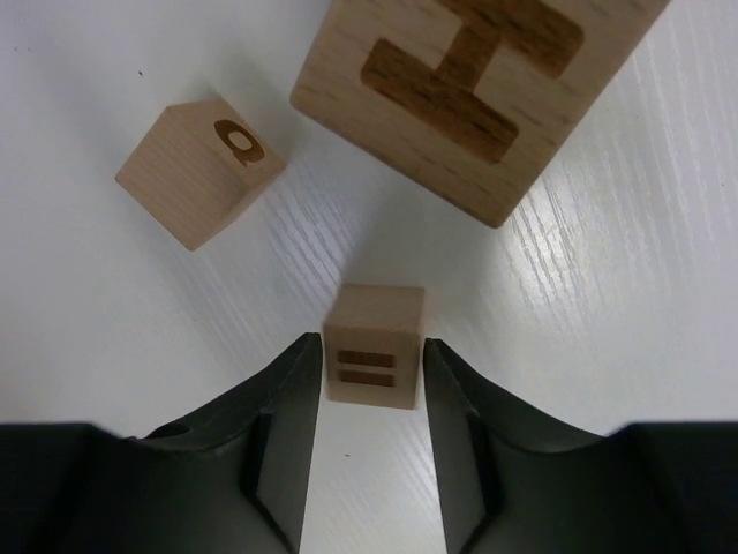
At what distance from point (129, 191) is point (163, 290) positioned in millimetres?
57

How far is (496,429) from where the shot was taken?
7.3 centimetres

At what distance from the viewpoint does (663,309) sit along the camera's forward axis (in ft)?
0.485

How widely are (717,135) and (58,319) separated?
0.803 feet

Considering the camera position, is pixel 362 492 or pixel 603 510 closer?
pixel 603 510

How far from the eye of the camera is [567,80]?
0.156 feet

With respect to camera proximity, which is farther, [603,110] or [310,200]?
[310,200]

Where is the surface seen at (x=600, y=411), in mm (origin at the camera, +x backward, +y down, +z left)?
(-169, 48, -83)

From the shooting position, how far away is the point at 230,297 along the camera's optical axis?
0.563ft

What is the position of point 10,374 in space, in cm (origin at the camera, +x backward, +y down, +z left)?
(-20.8, 4.3, 17.0)

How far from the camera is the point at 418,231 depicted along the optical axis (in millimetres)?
149

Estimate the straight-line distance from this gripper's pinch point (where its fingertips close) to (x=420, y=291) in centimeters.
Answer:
2.6

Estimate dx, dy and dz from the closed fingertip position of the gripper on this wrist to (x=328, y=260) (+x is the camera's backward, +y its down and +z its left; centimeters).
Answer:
(-1.0, -2.9, 1.4)

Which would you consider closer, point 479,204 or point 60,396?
point 479,204

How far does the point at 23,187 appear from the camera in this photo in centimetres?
16.5

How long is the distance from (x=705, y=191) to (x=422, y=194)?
8.2cm

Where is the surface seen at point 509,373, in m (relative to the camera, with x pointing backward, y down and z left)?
(-0.168, 0.034, -0.049)

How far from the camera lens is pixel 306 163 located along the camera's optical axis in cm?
14.5

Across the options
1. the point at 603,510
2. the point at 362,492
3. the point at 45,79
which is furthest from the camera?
the point at 362,492

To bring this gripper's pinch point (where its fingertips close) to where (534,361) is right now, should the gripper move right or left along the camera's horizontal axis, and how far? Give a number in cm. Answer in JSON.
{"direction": "right", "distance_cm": 6.0}

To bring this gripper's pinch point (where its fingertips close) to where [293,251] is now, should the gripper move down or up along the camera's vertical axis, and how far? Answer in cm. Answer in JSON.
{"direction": "up", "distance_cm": 3.3}

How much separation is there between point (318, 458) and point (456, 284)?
10.5 centimetres

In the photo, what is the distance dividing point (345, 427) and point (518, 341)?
81mm

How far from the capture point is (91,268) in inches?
6.91

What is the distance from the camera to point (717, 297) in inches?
5.64

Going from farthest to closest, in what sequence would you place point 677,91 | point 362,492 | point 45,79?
point 362,492, point 45,79, point 677,91
